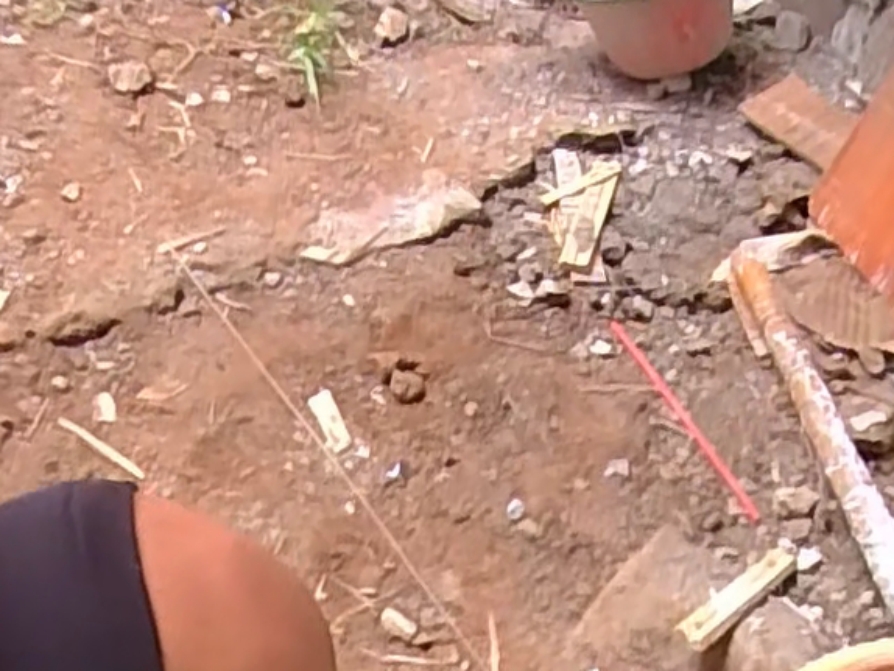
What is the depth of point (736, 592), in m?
0.743
